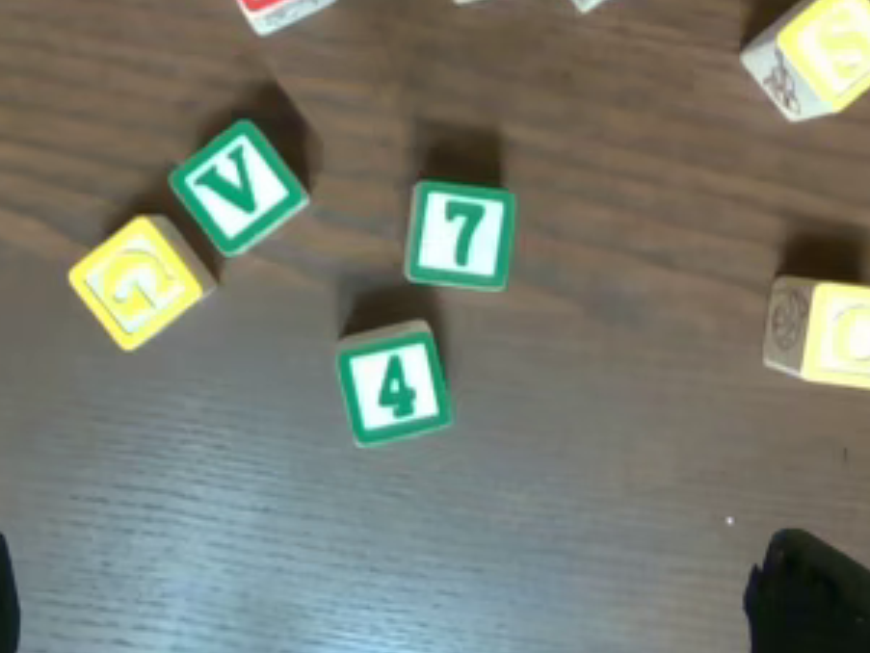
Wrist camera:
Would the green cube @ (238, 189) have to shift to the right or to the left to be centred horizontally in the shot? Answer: right
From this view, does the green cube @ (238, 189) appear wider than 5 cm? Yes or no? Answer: no
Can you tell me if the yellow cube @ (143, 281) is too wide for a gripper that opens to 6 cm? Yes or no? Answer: no
